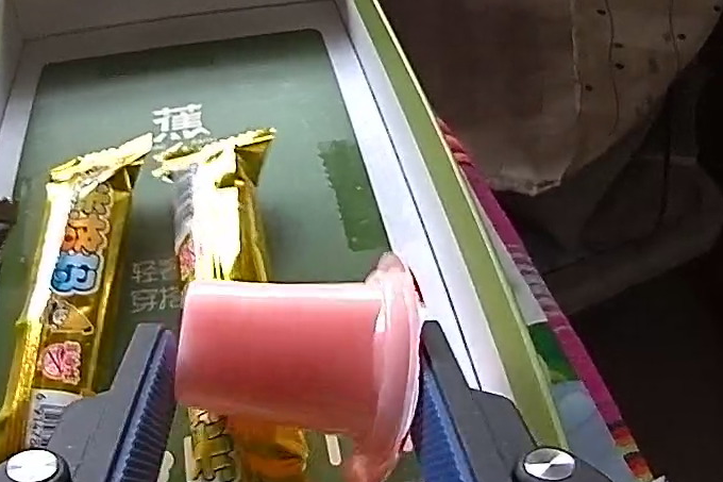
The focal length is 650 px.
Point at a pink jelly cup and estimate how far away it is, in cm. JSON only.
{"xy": [323, 356], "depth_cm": 10.3}
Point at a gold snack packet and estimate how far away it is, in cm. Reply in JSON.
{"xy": [74, 270], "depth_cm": 15.9}
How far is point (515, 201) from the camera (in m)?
0.554
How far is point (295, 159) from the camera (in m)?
0.216
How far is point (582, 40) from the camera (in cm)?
49.4
